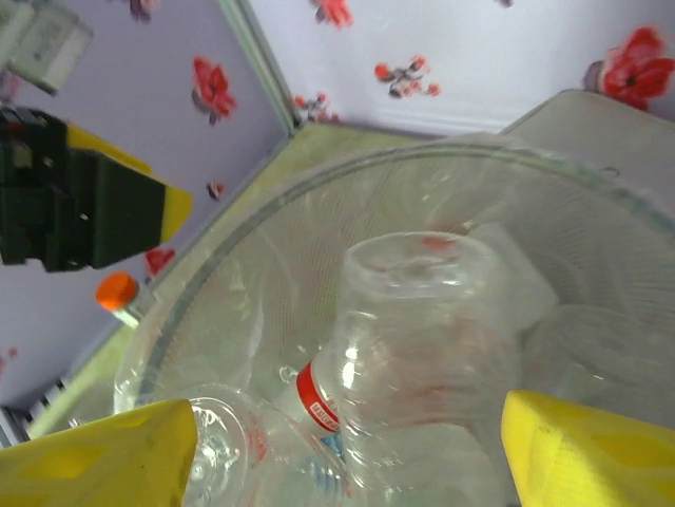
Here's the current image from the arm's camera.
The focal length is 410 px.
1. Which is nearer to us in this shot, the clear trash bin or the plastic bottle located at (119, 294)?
The clear trash bin.
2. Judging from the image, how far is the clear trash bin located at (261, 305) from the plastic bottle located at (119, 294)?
Approximately 36.1 centimetres.
